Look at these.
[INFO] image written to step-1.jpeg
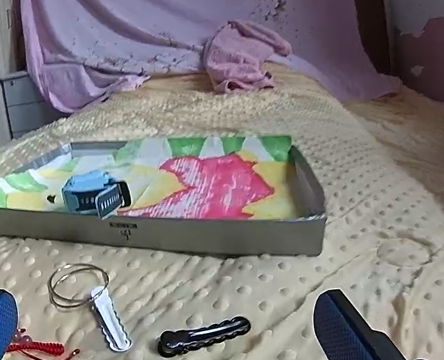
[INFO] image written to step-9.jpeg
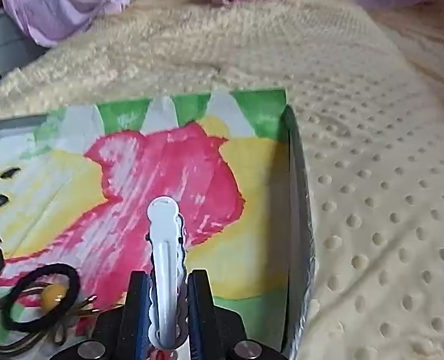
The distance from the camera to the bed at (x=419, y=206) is 214mm.
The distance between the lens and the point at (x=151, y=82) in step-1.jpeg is 1324mm.
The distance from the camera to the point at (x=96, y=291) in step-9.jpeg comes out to 185mm.
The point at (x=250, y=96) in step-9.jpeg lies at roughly 301mm from the camera.
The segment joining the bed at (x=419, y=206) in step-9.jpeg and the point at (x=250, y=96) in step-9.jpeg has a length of 166mm.
